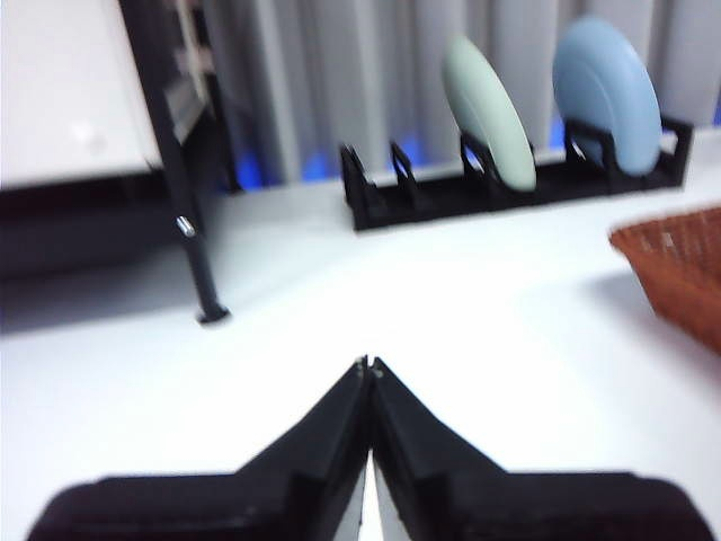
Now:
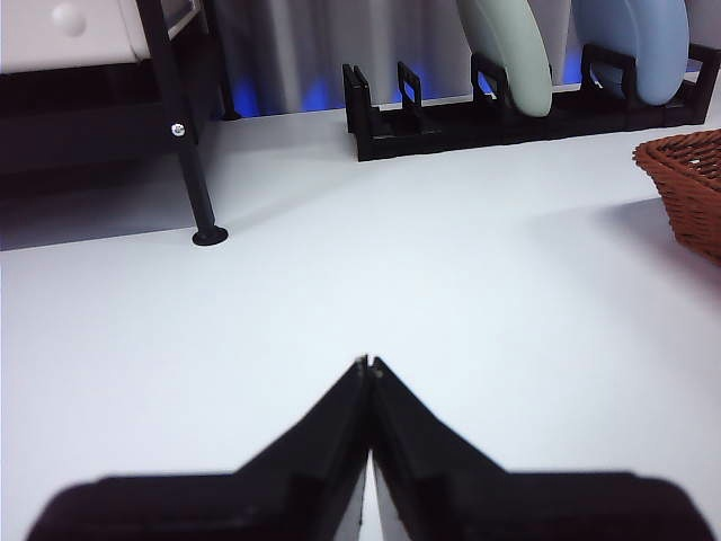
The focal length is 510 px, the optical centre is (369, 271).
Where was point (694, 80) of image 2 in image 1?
[671, 151]
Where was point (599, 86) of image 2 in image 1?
[582, 156]
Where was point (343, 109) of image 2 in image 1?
[341, 182]
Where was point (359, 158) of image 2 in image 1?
[356, 230]
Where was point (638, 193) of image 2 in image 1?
[619, 265]
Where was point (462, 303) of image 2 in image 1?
[453, 384]
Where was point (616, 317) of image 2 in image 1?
[598, 397]
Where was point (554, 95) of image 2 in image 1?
[538, 169]
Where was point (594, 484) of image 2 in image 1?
on the gripper
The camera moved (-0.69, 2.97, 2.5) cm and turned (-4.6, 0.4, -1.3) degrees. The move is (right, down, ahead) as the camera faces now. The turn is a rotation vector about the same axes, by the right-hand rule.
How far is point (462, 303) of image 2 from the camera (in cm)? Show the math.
In image 1: (453, 384)
Lens distortion: small
Without the rotation = (453, 384) rotated by (4.6, -0.4, 1.3) degrees = (446, 343)
Shift in y = 343 - 303 = 40 px
Pixels from centre = 343 - 271 = 72 px
Depth = (focal length * move down - pixels from centre * move ahead) / shift = (510 * 2.97 - 72 * 2.5) / 40 = (1514.7 - 180) / 40 = 1334.7 / 40 = 33.4 cm
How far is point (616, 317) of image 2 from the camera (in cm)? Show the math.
In image 1: (598, 397)
Lens distortion: small
Without the rotation = (598, 397) rotated by (4.6, -0.4, 1.3) degrees = (588, 359)
Shift in y = 359 - 317 = 42 px
Pixels from centre = 359 - 271 = 88 px
Depth = (focal length * move down - pixels from centre * move ahead) / shift = (510 * 2.97 - 88 * 2.5) / 42 = (1514.7 - 220) / 42 = 1294.7 / 42 = 30.8 cm
